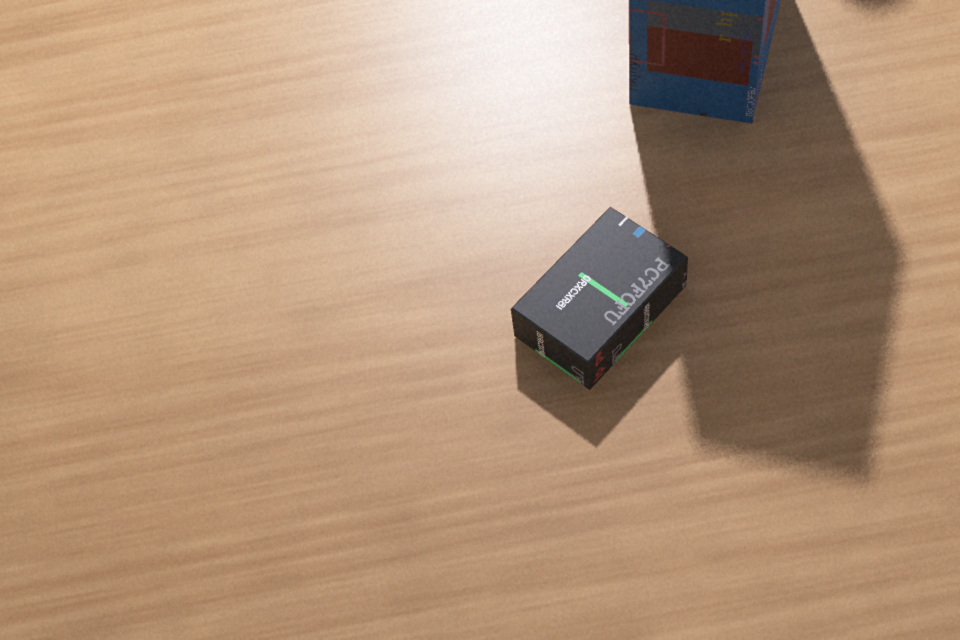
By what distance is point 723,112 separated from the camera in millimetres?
760

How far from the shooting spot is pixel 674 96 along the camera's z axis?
75.9 centimetres

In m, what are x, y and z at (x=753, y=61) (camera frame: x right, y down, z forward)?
(0.130, -0.123, 0.721)

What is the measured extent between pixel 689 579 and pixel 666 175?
21.2 cm

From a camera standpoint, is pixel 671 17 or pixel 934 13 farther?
pixel 934 13

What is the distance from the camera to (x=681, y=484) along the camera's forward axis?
2.184 ft

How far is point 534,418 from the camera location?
0.689m

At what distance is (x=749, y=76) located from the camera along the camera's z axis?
2.399ft

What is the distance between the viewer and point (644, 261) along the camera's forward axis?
695 mm

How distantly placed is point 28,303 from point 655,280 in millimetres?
308

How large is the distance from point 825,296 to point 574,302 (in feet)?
0.395

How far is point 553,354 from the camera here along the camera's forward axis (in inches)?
27.26

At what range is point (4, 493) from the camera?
0.693 meters

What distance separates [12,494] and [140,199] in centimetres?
16.7

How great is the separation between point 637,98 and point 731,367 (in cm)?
15.8

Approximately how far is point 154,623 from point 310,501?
8.5 cm

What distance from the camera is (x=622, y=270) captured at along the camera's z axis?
69.3 cm

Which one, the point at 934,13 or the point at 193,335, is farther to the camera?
the point at 934,13

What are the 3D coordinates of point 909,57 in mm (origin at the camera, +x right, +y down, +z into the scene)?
(220, -134, 775)

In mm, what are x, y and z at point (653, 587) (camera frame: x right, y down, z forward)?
(74, 114, 643)
